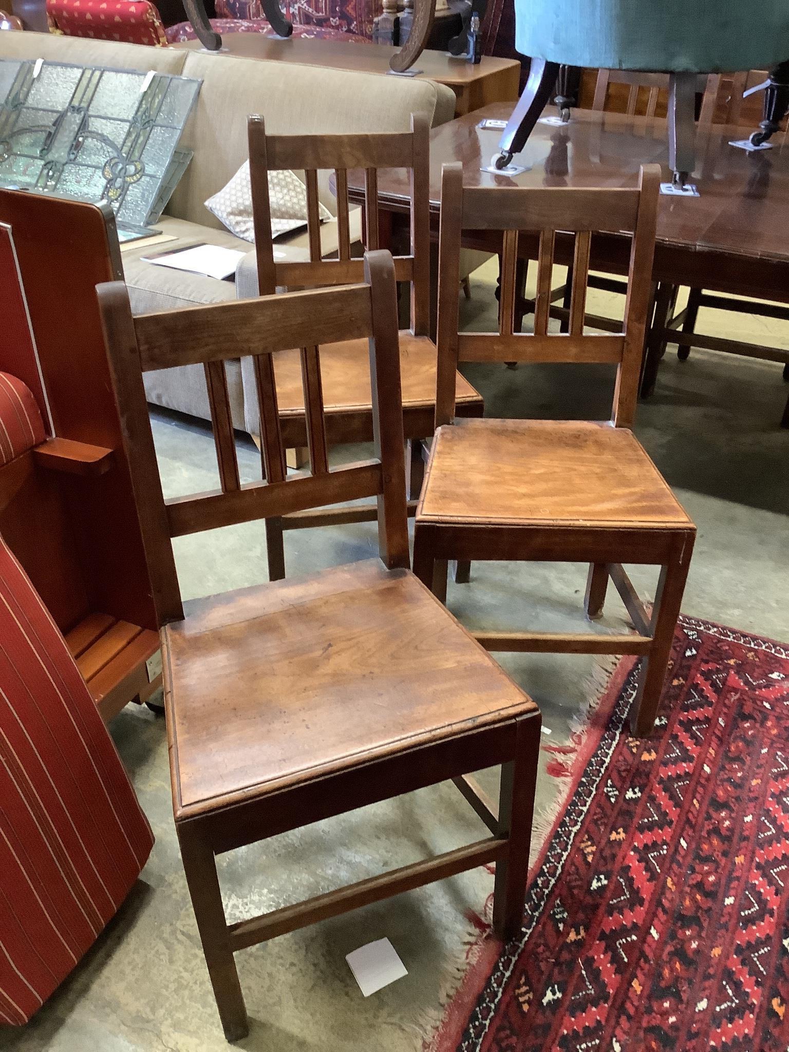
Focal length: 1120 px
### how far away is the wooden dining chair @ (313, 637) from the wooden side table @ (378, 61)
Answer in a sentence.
The real-world distance between the wooden side table @ (378, 61) and the wooden dining chair @ (313, 637) is approximately 2.81 meters.

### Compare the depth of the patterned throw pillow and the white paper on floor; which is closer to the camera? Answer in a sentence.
Out of the patterned throw pillow and the white paper on floor, closest to the camera is the white paper on floor.

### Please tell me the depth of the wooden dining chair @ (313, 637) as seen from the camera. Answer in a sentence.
The image puts the wooden dining chair @ (313, 637) at a depth of 1.64 meters.

